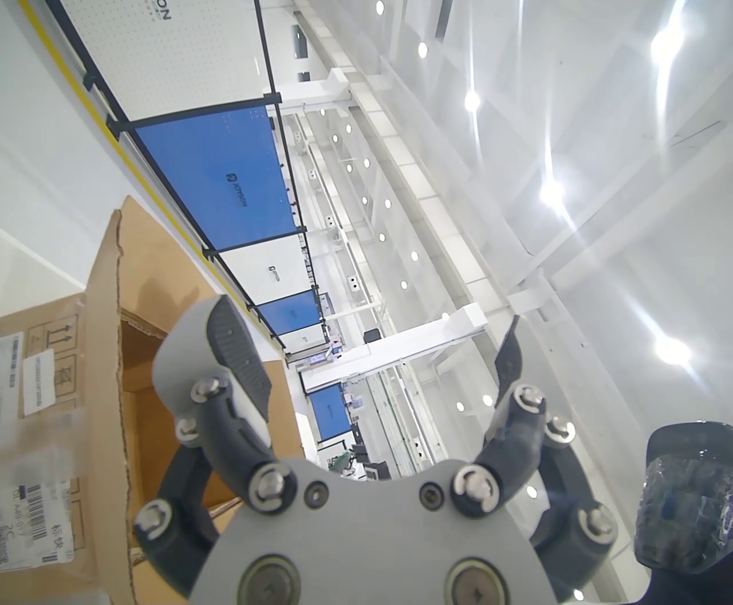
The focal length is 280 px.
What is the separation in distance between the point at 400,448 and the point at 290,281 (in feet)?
17.857

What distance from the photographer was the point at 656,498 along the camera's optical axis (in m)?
0.324

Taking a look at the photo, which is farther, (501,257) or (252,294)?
(501,257)

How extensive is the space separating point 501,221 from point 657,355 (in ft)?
10.126

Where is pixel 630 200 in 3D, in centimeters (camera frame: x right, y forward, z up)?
(326.0, 325.8, 128.5)

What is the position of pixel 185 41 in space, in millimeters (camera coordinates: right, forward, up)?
(-1135, 1500, 1563)

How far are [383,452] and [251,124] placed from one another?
731.6 centimetres

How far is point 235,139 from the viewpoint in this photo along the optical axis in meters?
2.064

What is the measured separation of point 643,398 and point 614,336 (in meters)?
0.962

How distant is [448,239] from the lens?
19.117 ft

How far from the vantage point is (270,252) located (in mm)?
3212

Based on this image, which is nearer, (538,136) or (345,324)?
(538,136)

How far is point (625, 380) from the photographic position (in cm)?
382.8

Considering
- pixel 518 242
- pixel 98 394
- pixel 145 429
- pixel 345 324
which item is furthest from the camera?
pixel 345 324

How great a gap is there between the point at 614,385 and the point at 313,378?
5.412 metres

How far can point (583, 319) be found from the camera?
166.45 inches

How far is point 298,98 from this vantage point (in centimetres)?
674.4

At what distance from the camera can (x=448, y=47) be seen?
4.934 metres

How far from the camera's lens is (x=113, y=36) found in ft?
4.411

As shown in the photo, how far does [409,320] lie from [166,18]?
22.410ft

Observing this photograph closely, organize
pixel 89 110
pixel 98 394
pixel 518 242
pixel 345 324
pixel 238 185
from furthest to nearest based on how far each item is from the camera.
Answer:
1. pixel 345 324
2. pixel 518 242
3. pixel 238 185
4. pixel 89 110
5. pixel 98 394

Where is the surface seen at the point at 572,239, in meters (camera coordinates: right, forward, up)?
(3.044, 4.099, 0.954)

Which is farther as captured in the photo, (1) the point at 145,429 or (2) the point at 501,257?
(2) the point at 501,257
